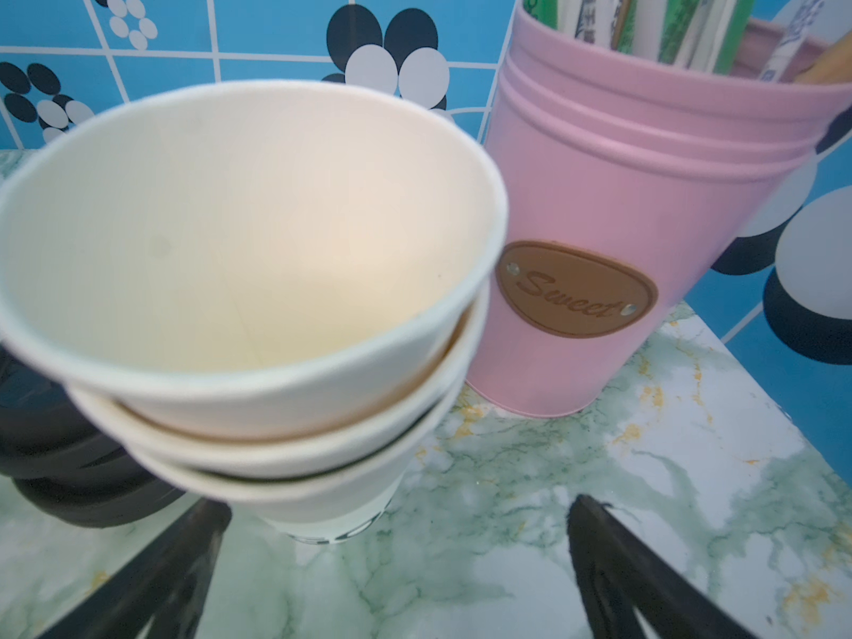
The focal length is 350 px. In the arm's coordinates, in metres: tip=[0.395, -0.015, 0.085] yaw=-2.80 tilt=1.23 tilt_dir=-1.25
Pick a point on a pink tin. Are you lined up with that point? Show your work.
Pink tin: pixel (630, 221)
Going straight down, the gripper lands at: (379, 570)
Gap right in the picture ≈ 0.071 m
Gap up in the picture ≈ 0.064 m
Picture right, in the arm's axes = (cos(yaw), sin(yaw)) = (cos(-2.80), sin(-2.80)) = (-0.942, -0.335)
Picture up, in the arm's axes = (-sin(yaw), cos(yaw)) = (0.335, -0.942)
Move = gap right × picture right + gap up × picture up = 0.071 × (-0.942, -0.335) + 0.064 × (0.335, -0.942) = (-0.045, -0.084) m
Goal = tip + move = (0.395, -0.015) + (-0.045, -0.084) = (0.350, -0.099) m
Length of the move = √((-0.045)² + (-0.084)²) = 0.095 m
Lined up (within 0.02 m)? 0.095 ≥ 0.02, so no
